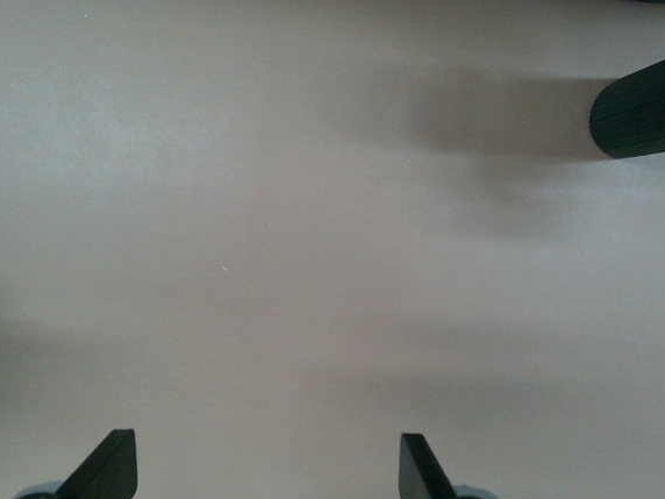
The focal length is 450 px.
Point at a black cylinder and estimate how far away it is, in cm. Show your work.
Location: (633, 111)
Edge pixels: (629, 75), (629, 157)
Apparent size = 157 - 75 = 82 px
Real size ≈ 9.0 cm
Distance = focal length * real size / apparent size = 450 * 9.0 / 82 = 49.4 cm
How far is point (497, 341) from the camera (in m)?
0.583
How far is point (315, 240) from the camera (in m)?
0.558
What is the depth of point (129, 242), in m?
0.555
